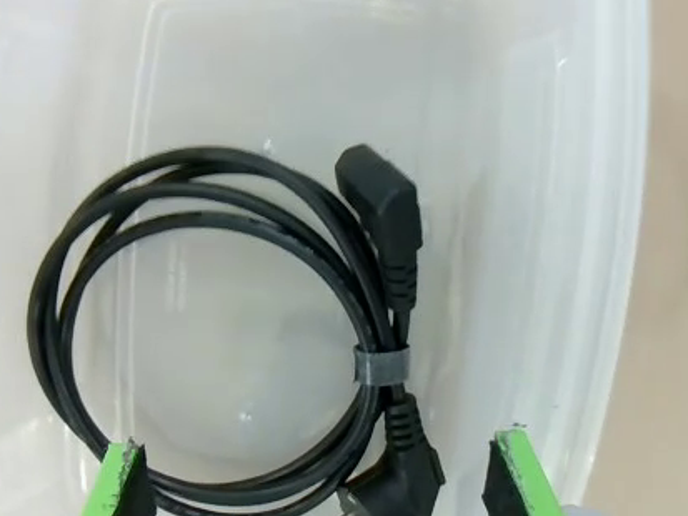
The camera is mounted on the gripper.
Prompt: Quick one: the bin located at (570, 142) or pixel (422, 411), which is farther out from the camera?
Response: pixel (422, 411)

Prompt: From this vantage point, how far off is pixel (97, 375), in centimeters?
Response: 25.3 cm

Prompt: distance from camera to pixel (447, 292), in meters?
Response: 0.243 m

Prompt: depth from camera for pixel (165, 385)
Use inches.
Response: 9.9 in

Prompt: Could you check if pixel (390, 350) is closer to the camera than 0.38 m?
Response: yes

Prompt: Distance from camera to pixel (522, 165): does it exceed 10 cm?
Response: yes

